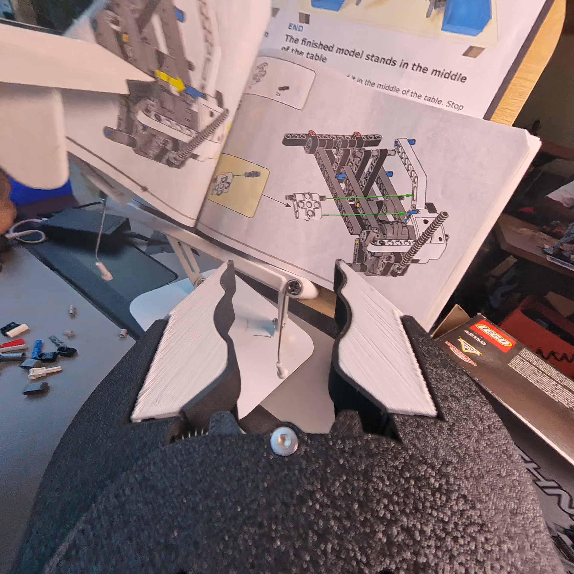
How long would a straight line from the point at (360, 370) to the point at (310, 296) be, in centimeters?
10.7 centimeters.
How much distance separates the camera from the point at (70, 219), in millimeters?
405 millimeters.
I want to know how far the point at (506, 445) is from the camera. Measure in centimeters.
5.5 centimeters.
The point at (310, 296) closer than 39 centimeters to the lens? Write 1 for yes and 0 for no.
1
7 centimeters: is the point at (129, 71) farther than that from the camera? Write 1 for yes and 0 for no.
1
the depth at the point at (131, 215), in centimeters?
20.5 centimeters.
